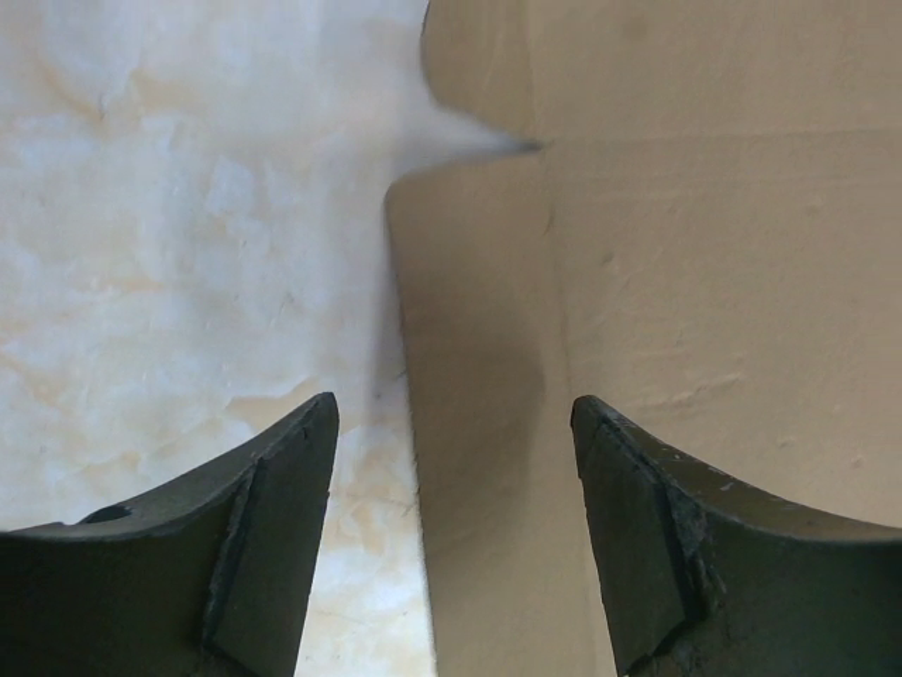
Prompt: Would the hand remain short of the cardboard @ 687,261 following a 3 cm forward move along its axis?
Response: Yes

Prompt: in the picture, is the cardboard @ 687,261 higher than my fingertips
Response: Yes

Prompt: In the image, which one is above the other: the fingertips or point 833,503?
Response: The fingertips

